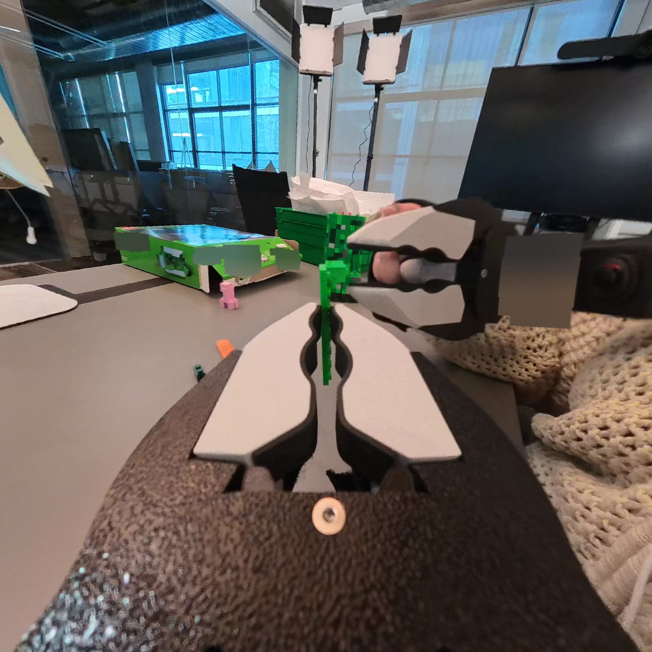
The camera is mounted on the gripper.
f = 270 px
Operator: I'm wondering how far pixel (345, 83) is from pixel (65, 181). Answer in m. Roughly is fine. Just the number.
Robot: 3.6
Operator: distance camera pixel (65, 181)
Answer in m. Roughly is fine. Just the number.
Robot: 2.9
Operator: From the camera, how far is pixel (345, 83) (m)? Roughly is fine. Just the number.
Robot: 3.7
